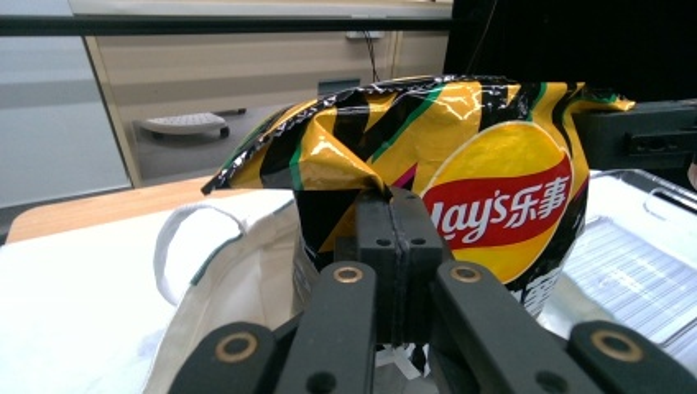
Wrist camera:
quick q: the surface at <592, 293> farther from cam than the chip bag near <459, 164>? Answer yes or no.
yes
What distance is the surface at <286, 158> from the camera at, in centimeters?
Depth: 11.2 cm.
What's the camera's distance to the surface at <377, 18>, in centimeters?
117.9 cm.
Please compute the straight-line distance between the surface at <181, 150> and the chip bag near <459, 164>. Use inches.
My estimate is 73.6 in.
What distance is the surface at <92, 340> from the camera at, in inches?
Roughly 11.0 in from the viewpoint.
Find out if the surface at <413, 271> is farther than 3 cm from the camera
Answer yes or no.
yes
